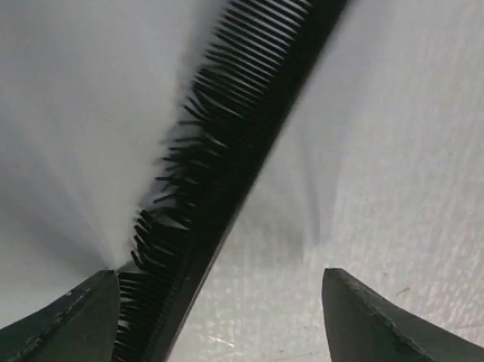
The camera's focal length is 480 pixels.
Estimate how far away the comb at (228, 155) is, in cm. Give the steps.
Physical size ~ 2.7 cm
Opposite edges: (172, 127), (260, 172)
Size in pixels = sqrt((260 - 172)**2 + (172 - 127)**2) = 99 px
Depth = focal length * physical size / size in pixels = 480 * 2.7 / 99 = 13.1 cm
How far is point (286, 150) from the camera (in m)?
0.131
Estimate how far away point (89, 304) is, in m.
0.114
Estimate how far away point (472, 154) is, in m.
0.139
